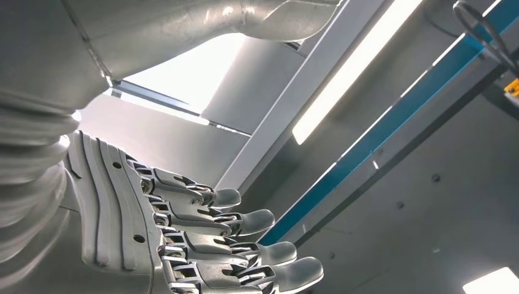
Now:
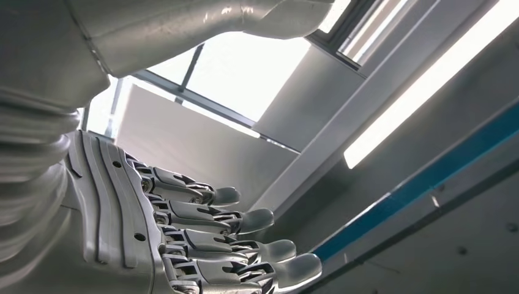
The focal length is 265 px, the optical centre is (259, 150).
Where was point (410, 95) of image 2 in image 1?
[346, 69]
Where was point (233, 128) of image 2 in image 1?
[181, 117]
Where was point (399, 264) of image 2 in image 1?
[351, 226]
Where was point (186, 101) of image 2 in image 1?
[125, 93]
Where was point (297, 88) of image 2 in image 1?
[241, 71]
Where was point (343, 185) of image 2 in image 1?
[295, 161]
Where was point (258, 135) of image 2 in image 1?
[207, 122]
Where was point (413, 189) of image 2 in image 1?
[356, 156]
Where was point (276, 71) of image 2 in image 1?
[218, 55]
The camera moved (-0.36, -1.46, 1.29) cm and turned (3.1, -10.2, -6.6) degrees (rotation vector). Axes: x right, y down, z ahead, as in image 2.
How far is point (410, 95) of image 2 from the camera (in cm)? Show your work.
Same point in image 1: (346, 69)
Lens distortion: small
With the camera's turn undone = (346, 69) rotated by (-3.1, 10.2, 6.6) degrees = (409, 92)
Parallax in y = 92 - 95 = -3 px, too small to triangulate
Depth by eye ~ 159.6 cm
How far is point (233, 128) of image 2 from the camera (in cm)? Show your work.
Same point in image 1: (181, 117)
Lens distortion: small
With the camera's turn undone = (181, 117) rotated by (-3.1, 10.2, 6.6) degrees = (234, 127)
Parallax in x = 234 - 233 = 1 px, too small to triangulate
Depth by eye ~ 266.1 cm
